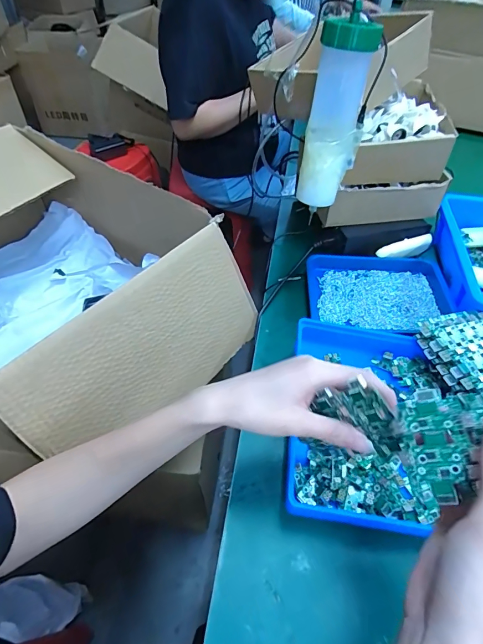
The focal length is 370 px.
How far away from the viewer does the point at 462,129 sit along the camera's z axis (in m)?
1.07

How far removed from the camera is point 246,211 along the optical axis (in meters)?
1.27

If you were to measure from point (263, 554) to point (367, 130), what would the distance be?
60.1 cm

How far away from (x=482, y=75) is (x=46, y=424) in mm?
1279

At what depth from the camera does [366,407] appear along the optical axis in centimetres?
27.2

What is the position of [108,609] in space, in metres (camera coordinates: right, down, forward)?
(-0.329, 0.713, 0.907)

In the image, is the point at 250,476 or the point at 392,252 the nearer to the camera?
the point at 250,476

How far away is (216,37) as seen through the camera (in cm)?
108.8

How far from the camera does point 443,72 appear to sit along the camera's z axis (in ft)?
3.32

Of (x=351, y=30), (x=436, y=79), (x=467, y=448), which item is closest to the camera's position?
(x=467, y=448)

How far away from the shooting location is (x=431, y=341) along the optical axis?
45.4 cm

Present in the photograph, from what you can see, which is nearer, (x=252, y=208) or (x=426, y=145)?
(x=426, y=145)

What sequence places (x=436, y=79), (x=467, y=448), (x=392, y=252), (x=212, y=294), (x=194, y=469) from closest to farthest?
(x=467, y=448)
(x=212, y=294)
(x=392, y=252)
(x=194, y=469)
(x=436, y=79)

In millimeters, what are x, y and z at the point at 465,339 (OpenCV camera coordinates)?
(274, 22, 455)

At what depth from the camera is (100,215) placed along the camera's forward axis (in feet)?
2.55

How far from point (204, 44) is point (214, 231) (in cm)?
90.4

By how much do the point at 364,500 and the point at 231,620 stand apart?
0.16 meters

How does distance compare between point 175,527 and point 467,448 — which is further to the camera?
point 175,527

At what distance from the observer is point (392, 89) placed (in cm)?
55.8

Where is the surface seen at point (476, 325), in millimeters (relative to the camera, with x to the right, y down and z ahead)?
(297, 5, 472)

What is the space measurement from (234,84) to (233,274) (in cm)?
94.0

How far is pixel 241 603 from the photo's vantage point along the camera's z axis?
334 mm

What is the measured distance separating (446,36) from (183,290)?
1.02 m
